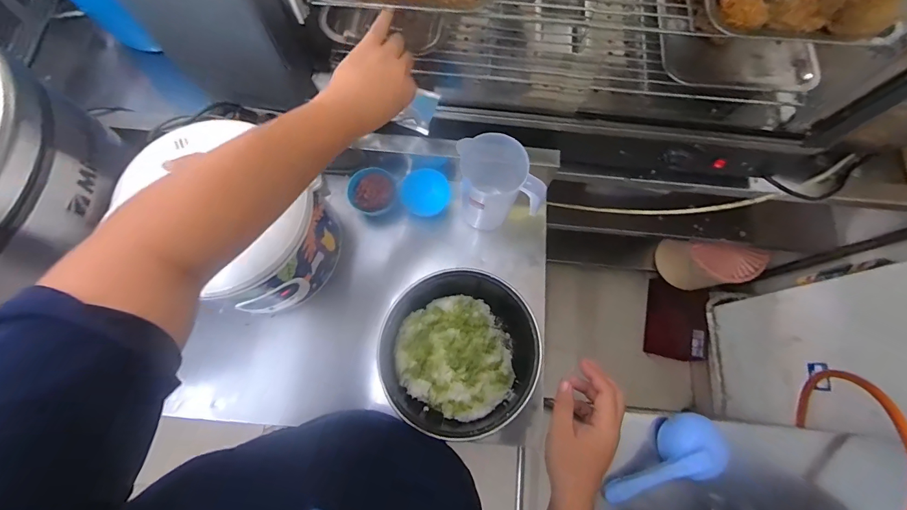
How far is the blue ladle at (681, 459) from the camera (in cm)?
61.1
